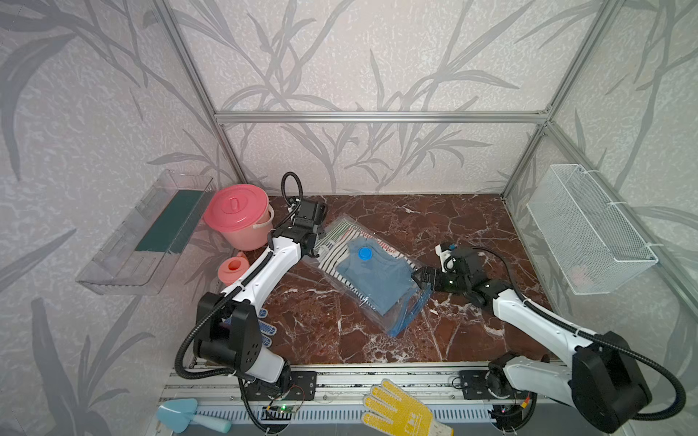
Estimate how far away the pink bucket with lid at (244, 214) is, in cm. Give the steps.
True size ~ 18.8 cm
Edge pixels: (223, 232), (266, 195)
Apparent size = sqrt((266 - 223)**2 + (232 - 195)**2) = 57 px
Focal length ~ 270 px
Distance = focal length * true size / apparent size = 270 * 18.8 / 57 = 89.1 cm
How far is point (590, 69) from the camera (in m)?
0.809
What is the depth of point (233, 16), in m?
0.748
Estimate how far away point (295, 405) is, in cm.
72.2
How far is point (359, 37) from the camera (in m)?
0.793
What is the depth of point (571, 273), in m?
0.760
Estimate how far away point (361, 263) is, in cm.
95.8
